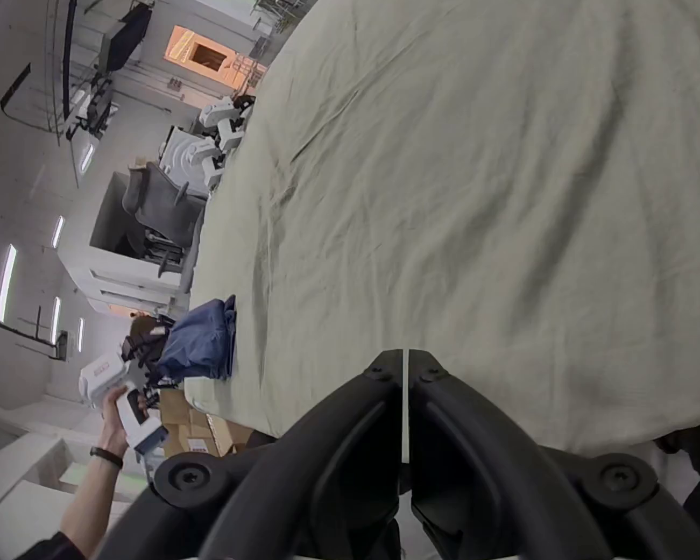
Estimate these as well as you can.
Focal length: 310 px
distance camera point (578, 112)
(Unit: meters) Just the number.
0.116
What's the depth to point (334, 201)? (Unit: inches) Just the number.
12.1
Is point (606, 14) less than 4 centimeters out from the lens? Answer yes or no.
No.
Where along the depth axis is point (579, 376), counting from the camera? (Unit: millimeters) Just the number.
112
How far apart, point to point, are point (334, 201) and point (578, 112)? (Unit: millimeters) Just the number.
237
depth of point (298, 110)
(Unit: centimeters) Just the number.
48.0
